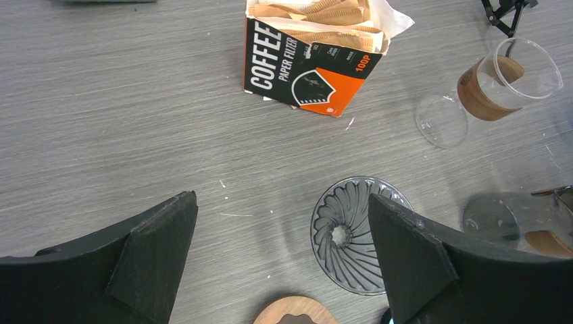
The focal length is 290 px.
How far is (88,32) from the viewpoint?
0.377m

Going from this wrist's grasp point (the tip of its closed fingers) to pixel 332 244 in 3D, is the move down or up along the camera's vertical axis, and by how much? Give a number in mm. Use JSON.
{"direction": "down", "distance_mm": 73}

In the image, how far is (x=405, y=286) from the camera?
104 millimetres

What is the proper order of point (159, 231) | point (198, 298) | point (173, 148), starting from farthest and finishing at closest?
point (173, 148), point (198, 298), point (159, 231)

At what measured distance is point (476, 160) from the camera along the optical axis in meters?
0.411

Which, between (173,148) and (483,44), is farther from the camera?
(483,44)

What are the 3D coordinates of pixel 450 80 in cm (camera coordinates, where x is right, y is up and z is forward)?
(25.1, 12.8, 44.3)

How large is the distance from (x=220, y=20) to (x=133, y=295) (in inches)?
16.05

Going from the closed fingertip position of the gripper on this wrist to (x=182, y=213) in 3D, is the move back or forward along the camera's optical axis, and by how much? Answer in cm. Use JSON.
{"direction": "back", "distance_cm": 2.0}

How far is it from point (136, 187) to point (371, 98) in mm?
327

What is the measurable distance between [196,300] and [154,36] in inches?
13.31

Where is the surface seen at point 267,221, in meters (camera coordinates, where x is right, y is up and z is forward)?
(-0.022, -0.067, 0.344)

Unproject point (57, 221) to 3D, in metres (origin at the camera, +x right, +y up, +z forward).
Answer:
(-0.247, -0.062, 0.311)

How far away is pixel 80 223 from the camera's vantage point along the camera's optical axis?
0.314 metres

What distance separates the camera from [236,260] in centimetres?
32.7

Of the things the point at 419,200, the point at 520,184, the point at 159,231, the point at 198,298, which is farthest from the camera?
the point at 520,184

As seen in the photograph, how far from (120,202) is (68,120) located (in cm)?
12.1

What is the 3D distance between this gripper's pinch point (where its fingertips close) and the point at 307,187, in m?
0.216

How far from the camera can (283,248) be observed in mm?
338

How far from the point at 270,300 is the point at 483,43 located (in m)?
0.512

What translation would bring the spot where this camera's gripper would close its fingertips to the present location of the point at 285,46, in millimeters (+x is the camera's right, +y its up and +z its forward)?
(2, 133, 138)

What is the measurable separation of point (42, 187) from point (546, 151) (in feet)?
2.205

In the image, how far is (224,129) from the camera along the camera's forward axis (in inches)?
14.47

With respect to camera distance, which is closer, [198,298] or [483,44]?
[198,298]

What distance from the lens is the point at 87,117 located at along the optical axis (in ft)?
1.137

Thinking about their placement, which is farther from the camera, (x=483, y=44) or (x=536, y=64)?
(x=483, y=44)

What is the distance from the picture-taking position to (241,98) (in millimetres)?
383
